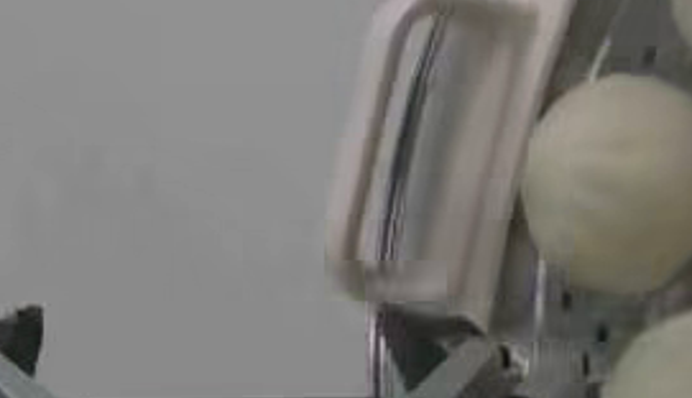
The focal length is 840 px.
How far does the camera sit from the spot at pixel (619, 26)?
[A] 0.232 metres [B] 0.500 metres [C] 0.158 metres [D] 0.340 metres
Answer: [D] 0.340 metres
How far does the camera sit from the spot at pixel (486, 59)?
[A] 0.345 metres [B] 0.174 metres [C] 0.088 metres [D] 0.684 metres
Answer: [A] 0.345 metres
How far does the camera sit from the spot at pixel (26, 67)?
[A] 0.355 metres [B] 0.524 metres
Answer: [B] 0.524 metres
